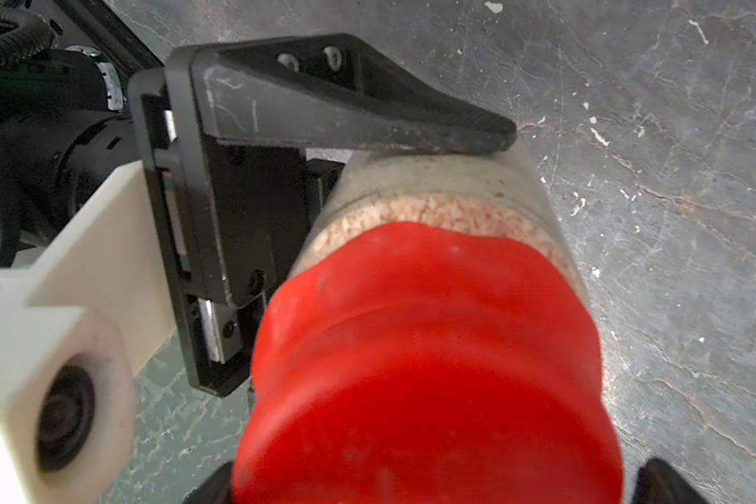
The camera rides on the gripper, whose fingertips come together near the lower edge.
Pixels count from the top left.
How much must you move, and which ways, to put your fingers on the red lid at (425, 453)? Reply in plain English.
0.3 cm left, 2.4 cm up and 1.2 cm back to reach the red lid at (425, 453).
